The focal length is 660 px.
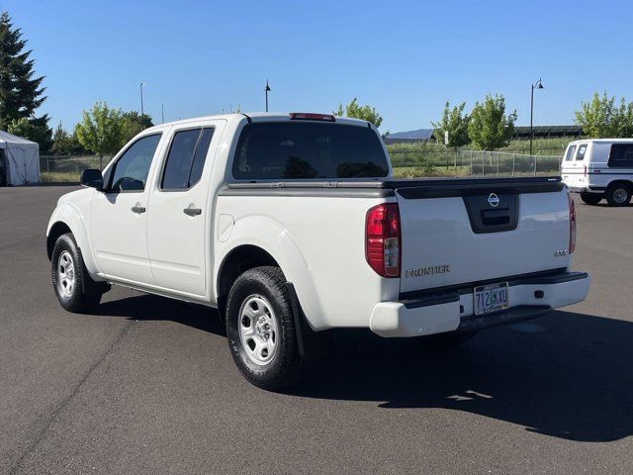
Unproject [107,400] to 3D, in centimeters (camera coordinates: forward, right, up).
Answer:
(463, -148, -115)

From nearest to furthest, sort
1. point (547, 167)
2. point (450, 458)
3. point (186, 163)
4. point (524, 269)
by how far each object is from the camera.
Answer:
point (450, 458) → point (524, 269) → point (186, 163) → point (547, 167)

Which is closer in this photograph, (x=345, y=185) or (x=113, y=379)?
(x=345, y=185)

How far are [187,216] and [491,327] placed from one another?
2.59 metres

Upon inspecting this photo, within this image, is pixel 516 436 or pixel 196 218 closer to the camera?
pixel 516 436

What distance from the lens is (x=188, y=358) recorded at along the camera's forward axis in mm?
5609

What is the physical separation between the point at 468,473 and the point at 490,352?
7.81 feet

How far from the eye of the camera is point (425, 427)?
413 centimetres

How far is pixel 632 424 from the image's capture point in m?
4.18

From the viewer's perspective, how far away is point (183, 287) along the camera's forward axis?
222 inches

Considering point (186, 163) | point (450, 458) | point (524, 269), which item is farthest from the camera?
point (186, 163)

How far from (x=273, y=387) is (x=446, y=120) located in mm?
58171

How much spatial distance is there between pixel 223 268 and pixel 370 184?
1677 mm

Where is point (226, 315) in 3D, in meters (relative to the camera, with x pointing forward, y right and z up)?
(5.19, -0.72, -0.61)

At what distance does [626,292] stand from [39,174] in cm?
4675

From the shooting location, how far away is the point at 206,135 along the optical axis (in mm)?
5574

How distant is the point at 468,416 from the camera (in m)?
4.33

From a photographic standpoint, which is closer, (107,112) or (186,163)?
(186,163)

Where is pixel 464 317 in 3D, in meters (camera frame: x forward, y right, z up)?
(4.37, 0.98, -0.53)

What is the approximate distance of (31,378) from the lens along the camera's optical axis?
16.8 ft

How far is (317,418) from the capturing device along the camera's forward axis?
4.31m

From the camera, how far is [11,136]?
46500 mm

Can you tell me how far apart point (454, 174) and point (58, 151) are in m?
50.1
